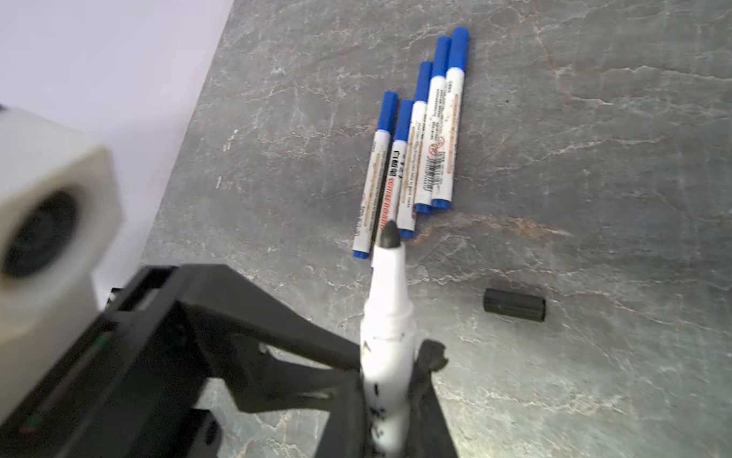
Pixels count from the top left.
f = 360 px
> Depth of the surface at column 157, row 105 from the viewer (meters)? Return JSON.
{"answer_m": 0.588}
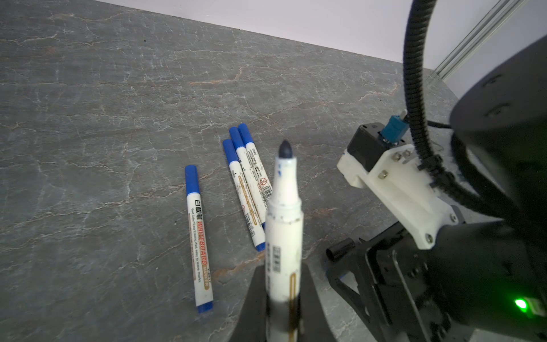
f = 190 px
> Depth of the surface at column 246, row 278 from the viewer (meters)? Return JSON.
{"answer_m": 0.191}
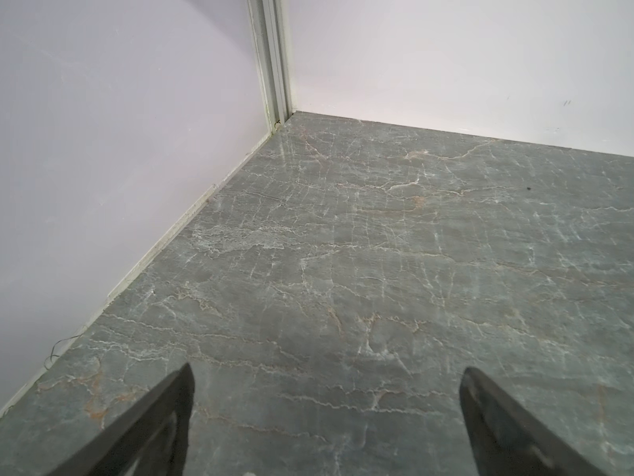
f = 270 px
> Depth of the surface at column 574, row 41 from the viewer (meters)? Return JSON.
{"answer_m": 0.288}
